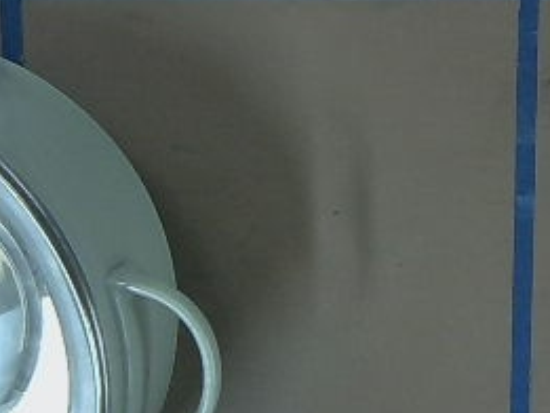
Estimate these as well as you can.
The spot at pixel (334, 357) has a depth from the camera of 0.49 metres.
The spot at pixel (378, 173) is more remote from the camera than the spot at pixel (142, 359) by 0.09 metres.
The photo places the spot at pixel (199, 112) at a depth of 0.47 metres.
As far as I can tell, the spot at pixel (403, 218) is 0.47 metres from the camera.
In this image, the depth of the spot at pixel (34, 401) is roughly 0.45 metres.
From the viewpoint of this photo, the spot at pixel (260, 5) is 0.46 metres away.
